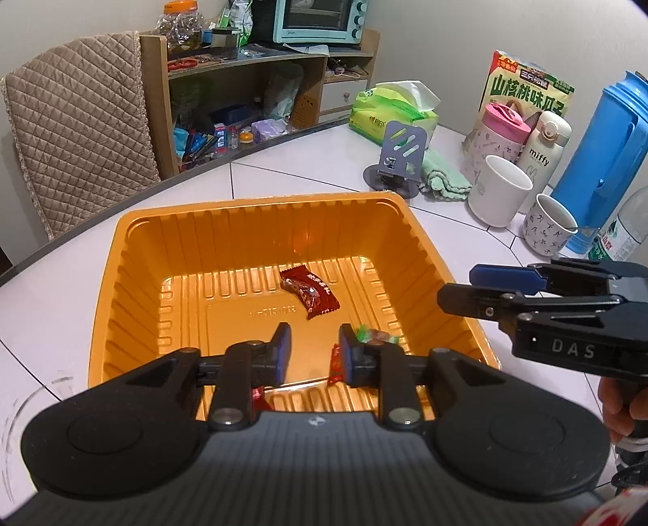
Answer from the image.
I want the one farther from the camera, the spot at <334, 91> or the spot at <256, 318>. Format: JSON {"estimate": "spot at <334, 91>"}
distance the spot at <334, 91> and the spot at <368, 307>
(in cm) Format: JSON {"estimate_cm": 105}
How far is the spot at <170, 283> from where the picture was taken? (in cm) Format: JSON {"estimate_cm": 27}
